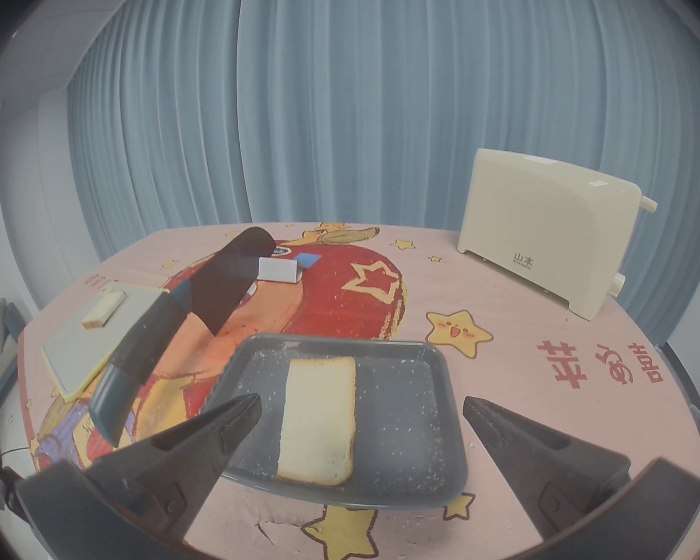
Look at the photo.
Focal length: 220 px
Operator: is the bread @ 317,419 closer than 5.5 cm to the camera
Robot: No
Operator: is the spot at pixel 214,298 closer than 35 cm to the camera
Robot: Yes
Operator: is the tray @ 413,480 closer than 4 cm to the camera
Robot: No
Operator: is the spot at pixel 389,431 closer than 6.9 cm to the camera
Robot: No
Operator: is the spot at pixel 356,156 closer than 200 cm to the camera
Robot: Yes
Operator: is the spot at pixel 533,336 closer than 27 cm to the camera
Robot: Yes
